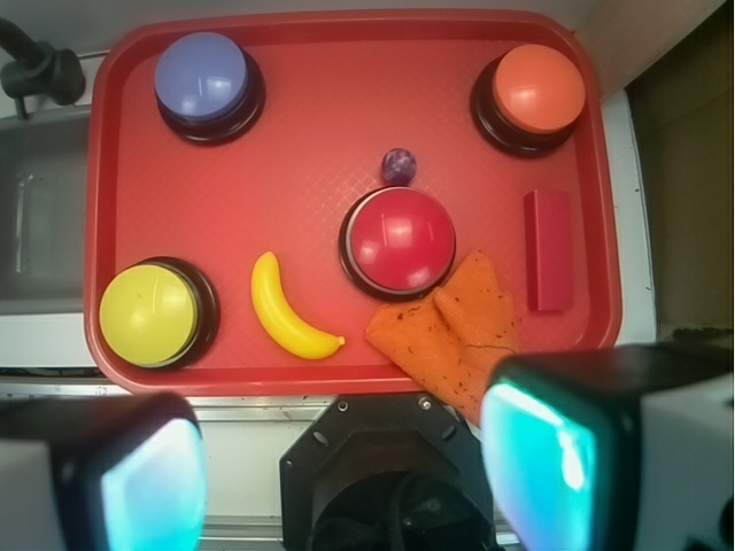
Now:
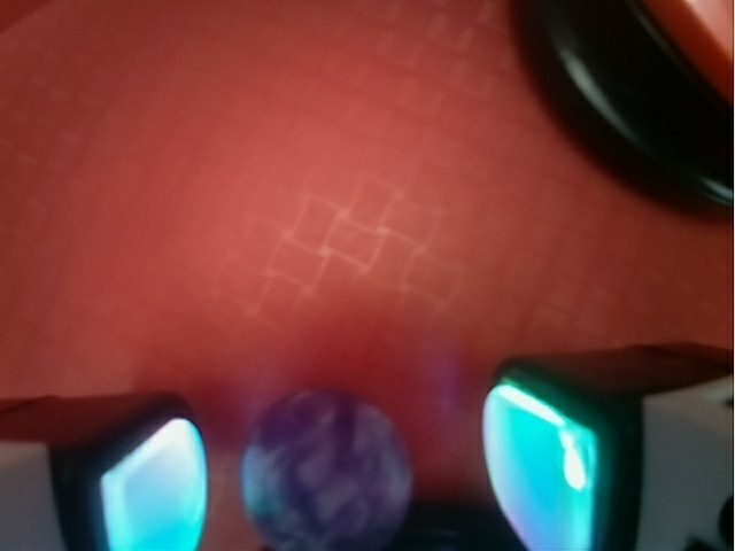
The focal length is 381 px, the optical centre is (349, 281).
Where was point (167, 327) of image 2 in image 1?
[365, 136]
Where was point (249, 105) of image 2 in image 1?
[400, 92]
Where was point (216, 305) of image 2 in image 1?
[378, 135]
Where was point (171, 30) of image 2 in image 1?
[385, 66]
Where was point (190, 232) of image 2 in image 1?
[377, 116]
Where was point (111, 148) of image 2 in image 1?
[362, 90]
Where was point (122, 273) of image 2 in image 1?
[357, 120]
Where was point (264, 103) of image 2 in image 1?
[404, 93]
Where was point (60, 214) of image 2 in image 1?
[344, 101]
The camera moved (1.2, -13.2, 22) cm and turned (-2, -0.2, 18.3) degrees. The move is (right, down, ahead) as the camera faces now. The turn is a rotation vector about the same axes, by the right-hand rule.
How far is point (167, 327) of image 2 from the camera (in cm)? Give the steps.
In image 1: (365, 136)
Lens distortion: small
Without the rotation = (365, 136) rotated by (2, 0.2, -18.3) degrees = (317, 123)
Parallax in y = 123 - 327 = -204 px
Pixels from centre = 123 - 281 = -158 px
Depth = (focal length * move down - pixels from centre * move ahead) / parallax = (381 * (-13.2) - (-158) * 22) / (-204) = (-5029.2 - (-3476)) / (-204) = -1553.2 / (-204) = 7.6 cm
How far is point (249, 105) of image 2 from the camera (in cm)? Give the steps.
In image 1: (400, 92)
Lens distortion: small
Without the rotation = (400, 92) rotated by (2, 0.2, -18.3) degrees = (337, 68)
Parallax in x = 337 - 249 = 88 px
Pixels from centre = 337 - 349 = -12 px
Depth = (focal length * move right - pixels from centre * move ahead) / parallax = (381 * 1.2 - (-12) * 22) / 88 = (457.2 - (-264)) / 88 = 721.2 / 88 = 8.2 cm
